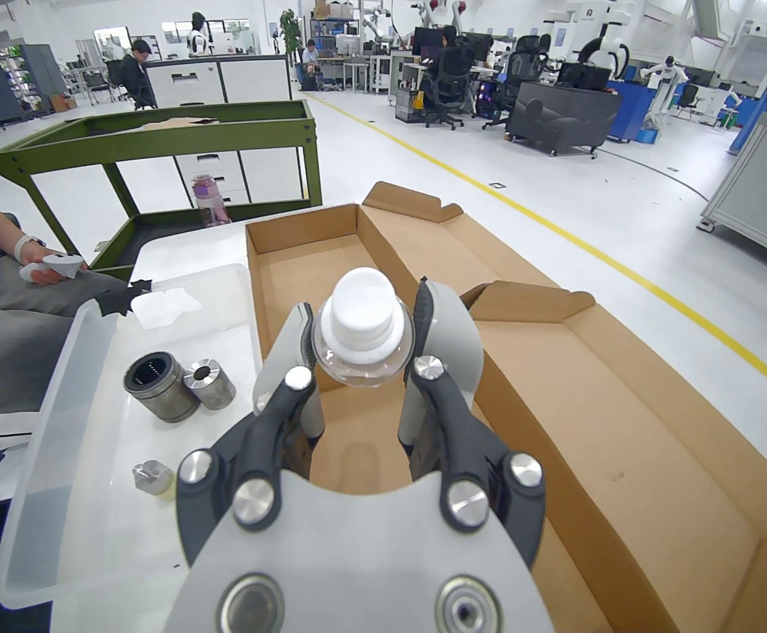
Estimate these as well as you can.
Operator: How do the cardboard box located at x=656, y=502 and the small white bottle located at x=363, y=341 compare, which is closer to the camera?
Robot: the small white bottle
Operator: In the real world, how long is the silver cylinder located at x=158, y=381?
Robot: 8.4 cm
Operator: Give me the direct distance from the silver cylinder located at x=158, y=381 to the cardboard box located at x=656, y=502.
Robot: 47.5 cm
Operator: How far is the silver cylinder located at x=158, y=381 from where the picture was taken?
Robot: 28.6 cm
